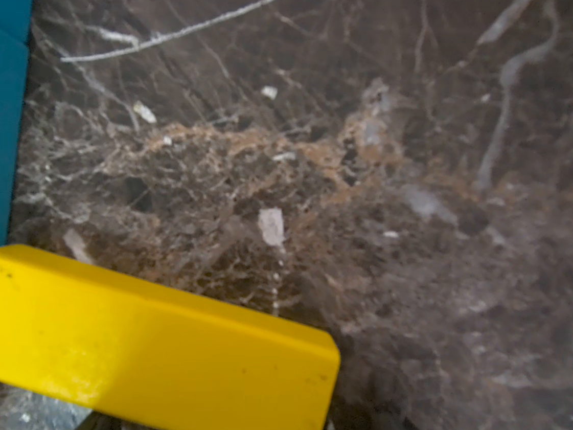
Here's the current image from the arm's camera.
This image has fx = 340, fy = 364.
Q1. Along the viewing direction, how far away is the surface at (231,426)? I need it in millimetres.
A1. 79 millimetres

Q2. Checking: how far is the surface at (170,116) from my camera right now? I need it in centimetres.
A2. 9.1 centimetres

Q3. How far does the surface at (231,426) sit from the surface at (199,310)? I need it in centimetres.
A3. 2.7 centimetres

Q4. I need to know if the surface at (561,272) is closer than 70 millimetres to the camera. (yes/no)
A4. no

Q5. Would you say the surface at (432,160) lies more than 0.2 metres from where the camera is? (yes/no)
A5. no

